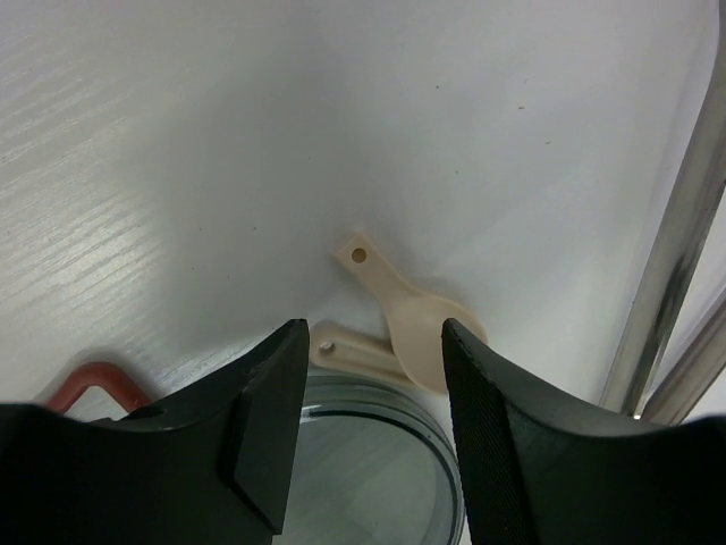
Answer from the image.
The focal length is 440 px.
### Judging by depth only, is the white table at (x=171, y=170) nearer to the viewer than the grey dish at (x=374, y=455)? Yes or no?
Yes.

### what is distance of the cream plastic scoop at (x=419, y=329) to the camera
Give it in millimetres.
172 millimetres.

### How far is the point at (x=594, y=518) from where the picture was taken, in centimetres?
5.1 centimetres.

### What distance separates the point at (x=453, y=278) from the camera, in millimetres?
173 millimetres.

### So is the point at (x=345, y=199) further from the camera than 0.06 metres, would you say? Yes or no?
Yes.

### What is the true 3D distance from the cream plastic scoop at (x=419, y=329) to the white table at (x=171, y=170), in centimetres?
10.3 centimetres.

